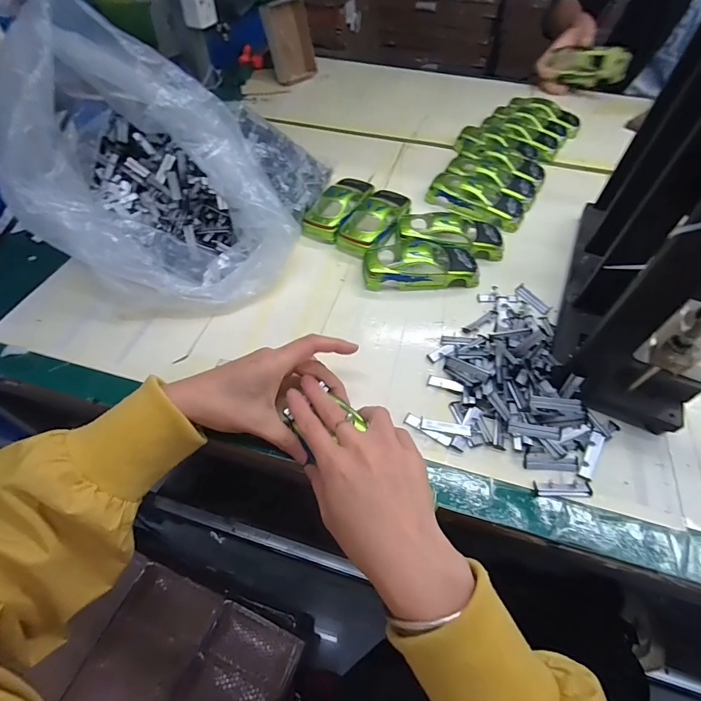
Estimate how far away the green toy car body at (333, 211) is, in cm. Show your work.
Edges: (357, 179), (312, 238)
Real size ≈ 9.5 cm
Size in the image = √((357 − 312)² + (238 − 179)²) = 74 px
Focal length ≈ 380 px
Depth = focal length × real size / size in the image = 380 × 9.5 / 74 = 48.8 cm
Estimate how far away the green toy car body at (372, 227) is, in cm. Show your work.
Edges: (340, 249), (398, 194)
Real size ≈ 9.9 cm
Size in the image = √((398 − 340)² + (249 − 194)²) = 80 px
Depth = focal length × real size / size in the image = 380 × 9.9 / 80 = 47.0 cm
